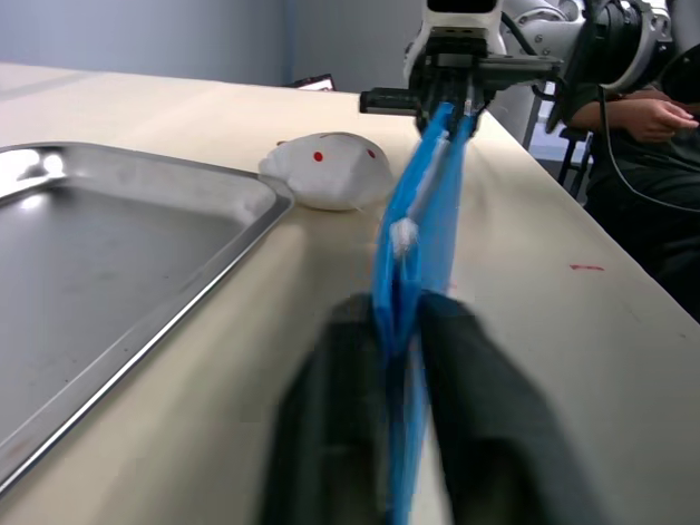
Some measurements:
Tell me how far into the scene point (30, 470) sits, measured from the camera. Give it in centimetres. 12.8 centimetres
Is point (198, 434) in excess of 6.3 centimetres from the lens? Reply YES or NO. YES
What's the range from the camera to point (10, 434)? Give it in centimetres. 14.1 centimetres
Along the viewing direction, how far away is point (114, 173)? Give it in centimetres. 30.6 centimetres
point (229, 190) further from lens than point (351, 332)
Reply YES or NO. YES
Report the depth value at point (548, 230). Give it in centimetres. 30.0 centimetres
